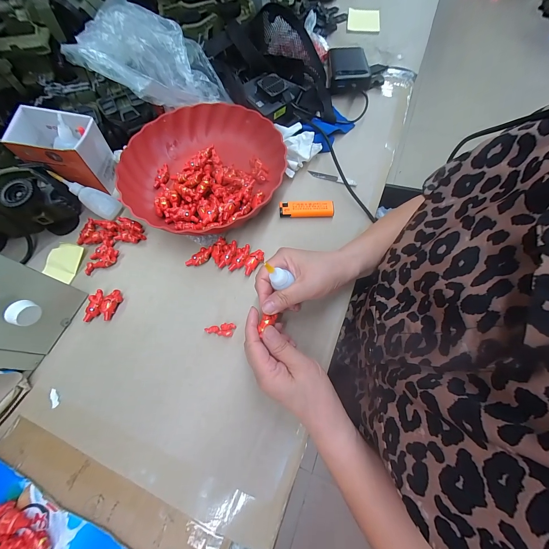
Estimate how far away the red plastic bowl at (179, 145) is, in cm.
38.6
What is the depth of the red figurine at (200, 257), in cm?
35.1
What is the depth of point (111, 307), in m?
0.325
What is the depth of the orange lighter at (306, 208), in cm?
37.6
